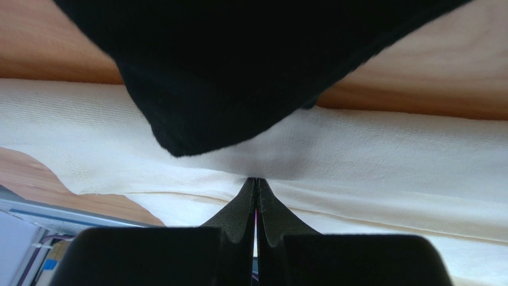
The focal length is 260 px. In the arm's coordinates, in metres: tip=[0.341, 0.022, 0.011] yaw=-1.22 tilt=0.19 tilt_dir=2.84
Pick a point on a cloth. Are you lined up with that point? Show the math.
Cloth: pixel (371, 172)
Where the gripper would land: (256, 178)
Error right in the image ≈ 0.054 m
Error up in the image ≈ 0.030 m
Image right, in the arm's axes = (cos(yaw), sin(yaw)) = (cos(-1.22), sin(-1.22)) = (0.344, -0.939)
Image up, in the arm's axes = (-sin(yaw), cos(yaw)) = (0.939, 0.344)
Move = error right × image right + error up × image up = 0.054 × (0.344, -0.939) + 0.030 × (0.939, 0.344) = (0.047, -0.040) m
Goal = tip + move = (0.341, 0.022) + (0.047, -0.040) = (0.388, -0.018) m
Length of the move = √(0.047² + (-0.040)²) = 0.062 m
Lined up (within 0.02 m)? 0.062 ≥ 0.02, so no
